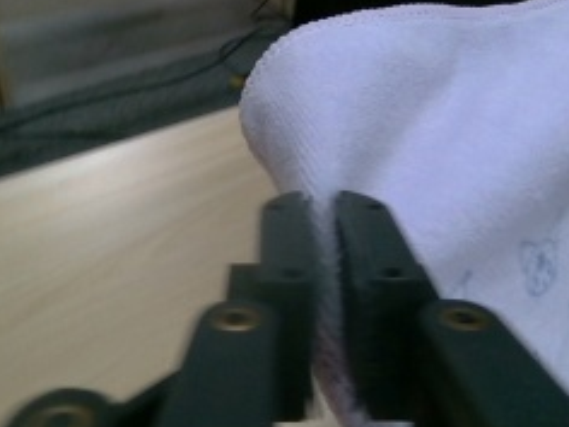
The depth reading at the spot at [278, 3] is 81.6 inches.
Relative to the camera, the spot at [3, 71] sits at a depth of 52.0 inches.
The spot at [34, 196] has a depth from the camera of 13.9 inches.
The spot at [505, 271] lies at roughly 6.3 inches from the camera.
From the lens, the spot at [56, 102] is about 57.0 inches away.
